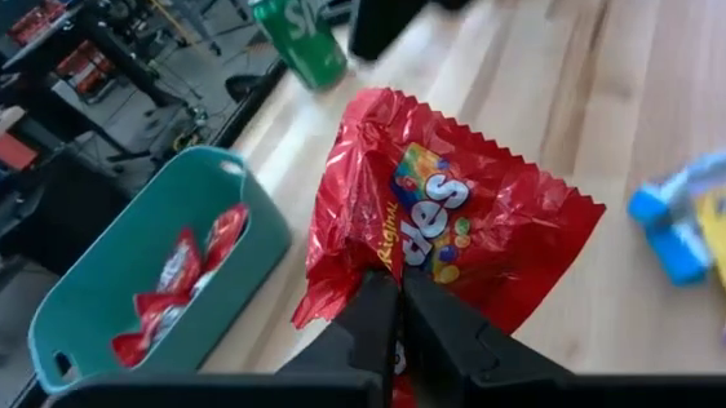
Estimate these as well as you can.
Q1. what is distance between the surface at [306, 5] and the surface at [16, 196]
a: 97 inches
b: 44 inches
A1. a

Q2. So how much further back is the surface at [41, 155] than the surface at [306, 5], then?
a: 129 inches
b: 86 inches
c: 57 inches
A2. b

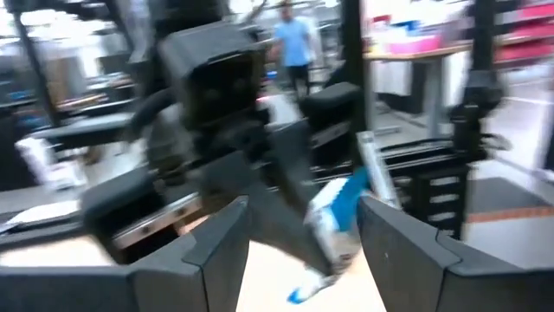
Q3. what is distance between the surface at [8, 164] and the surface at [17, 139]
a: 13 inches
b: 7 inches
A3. a

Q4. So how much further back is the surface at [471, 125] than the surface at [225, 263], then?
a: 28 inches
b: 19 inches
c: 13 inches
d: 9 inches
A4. b

